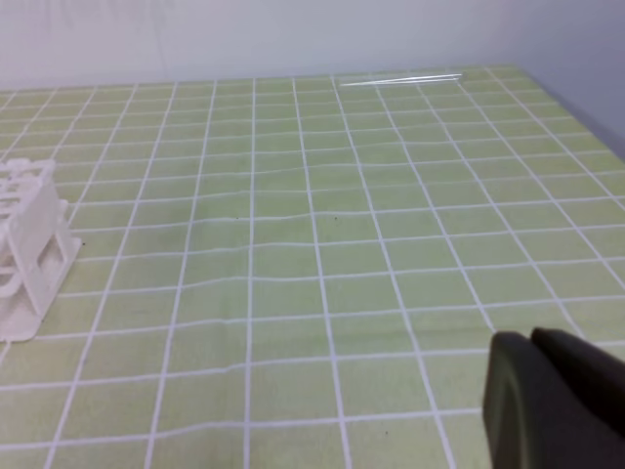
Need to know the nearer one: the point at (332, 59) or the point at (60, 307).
the point at (60, 307)
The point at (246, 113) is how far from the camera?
about 25.5 in
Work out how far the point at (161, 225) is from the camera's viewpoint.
about 18.2 in
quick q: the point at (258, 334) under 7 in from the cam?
no
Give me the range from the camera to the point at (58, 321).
about 14.6 in
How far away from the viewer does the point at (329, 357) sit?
about 13.3 in
